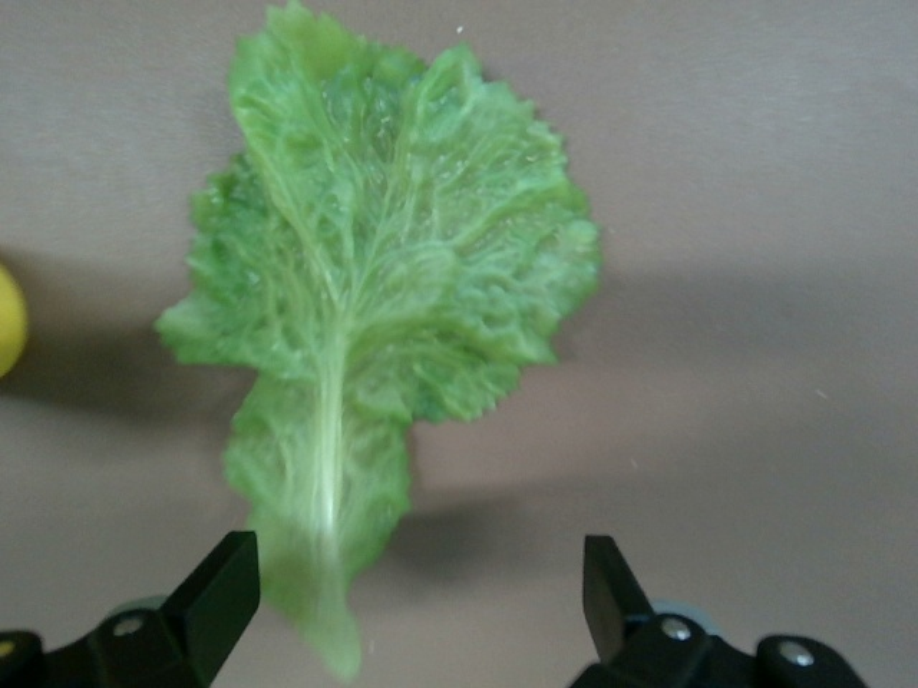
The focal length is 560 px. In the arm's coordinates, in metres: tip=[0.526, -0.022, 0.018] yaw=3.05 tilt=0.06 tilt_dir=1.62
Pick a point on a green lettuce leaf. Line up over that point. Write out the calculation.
Green lettuce leaf: pixel (393, 254)
Where the gripper would land: (429, 511)
Offset right in the image ≈ -0.007 m
Offset up in the image ≈ 0.086 m
Image right, in the arm's axes = (cos(yaw), sin(yaw)) = (cos(3.05), sin(3.05)) = (-0.996, 0.091)
Image up, in the arm's axes = (-sin(yaw), cos(yaw)) = (-0.091, -0.996)
Move = offset right × image right + offset up × image up = -0.007 × (-0.996, 0.091) + 0.086 × (-0.091, -0.996) = (-0.001, -0.086) m
Target = tip + move = (0.526, -0.022) + (-0.001, -0.086) = (0.525, -0.108) m
Distance to move = √((-0.001)² + (-0.086)²) = 0.086 m
Lined up to begin with (within 0.02 m)? 0.086 ≥ 0.02, so no
